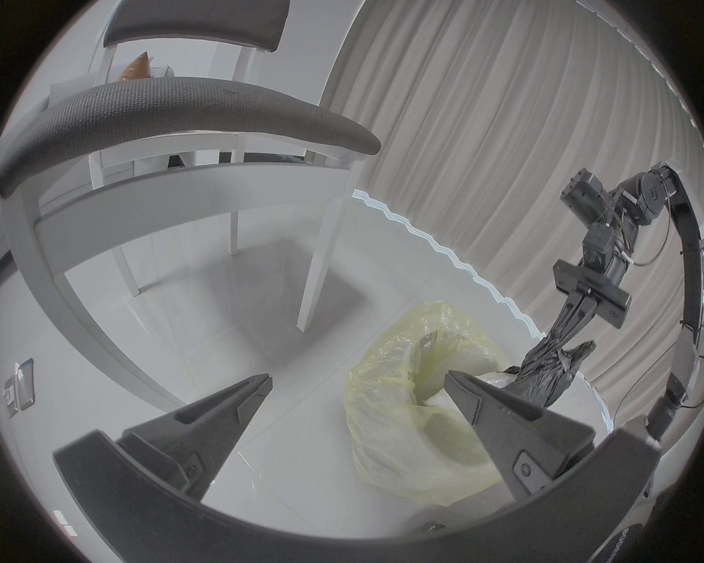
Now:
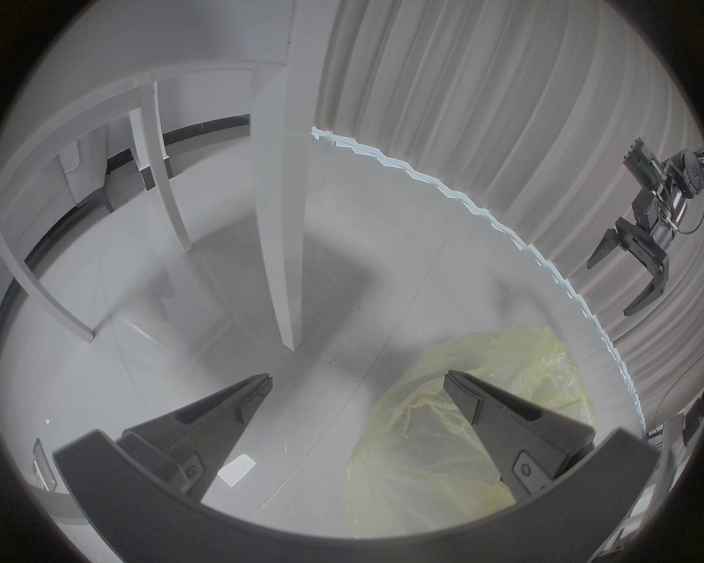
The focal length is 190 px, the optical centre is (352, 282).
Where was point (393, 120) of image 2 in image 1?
[400, 182]
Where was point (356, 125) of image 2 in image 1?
[371, 182]
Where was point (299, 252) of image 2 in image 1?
[328, 261]
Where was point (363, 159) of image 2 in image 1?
[372, 211]
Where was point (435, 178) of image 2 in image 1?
[428, 234]
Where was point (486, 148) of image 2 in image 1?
[473, 212]
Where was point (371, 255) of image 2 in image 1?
[365, 284]
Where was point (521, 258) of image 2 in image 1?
[497, 309]
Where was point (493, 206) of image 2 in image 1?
[475, 262]
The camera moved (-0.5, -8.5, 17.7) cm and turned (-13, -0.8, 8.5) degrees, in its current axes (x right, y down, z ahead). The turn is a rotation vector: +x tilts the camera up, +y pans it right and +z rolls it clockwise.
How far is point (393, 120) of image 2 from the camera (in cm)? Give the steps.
In image 1: (400, 182)
Lens distortion: too large to triangulate
Depth by eye ≈ 94.5 cm
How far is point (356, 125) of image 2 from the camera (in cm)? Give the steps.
In image 1: (371, 182)
Lens distortion: too large to triangulate
Depth by eye ≈ 109.2 cm
